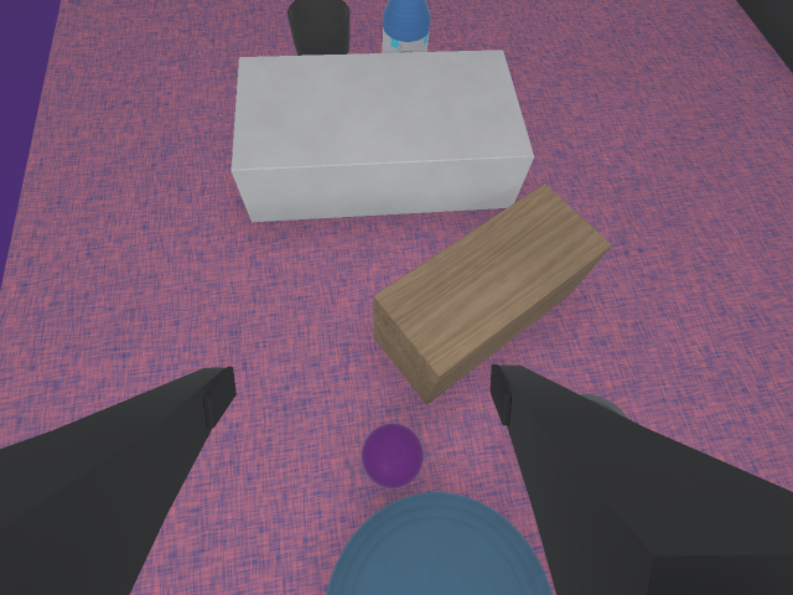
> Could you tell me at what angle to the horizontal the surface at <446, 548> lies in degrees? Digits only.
0
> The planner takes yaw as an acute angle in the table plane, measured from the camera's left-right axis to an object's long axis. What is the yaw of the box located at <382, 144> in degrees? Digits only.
6
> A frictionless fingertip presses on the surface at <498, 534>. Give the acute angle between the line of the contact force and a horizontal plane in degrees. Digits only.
54
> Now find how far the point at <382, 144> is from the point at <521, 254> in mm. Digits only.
155
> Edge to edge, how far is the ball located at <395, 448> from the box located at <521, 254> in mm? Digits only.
28
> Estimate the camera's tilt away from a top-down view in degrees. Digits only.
26
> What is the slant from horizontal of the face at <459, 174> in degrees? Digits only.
90
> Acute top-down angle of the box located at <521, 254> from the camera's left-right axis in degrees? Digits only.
37
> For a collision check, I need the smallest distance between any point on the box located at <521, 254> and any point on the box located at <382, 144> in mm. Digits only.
37
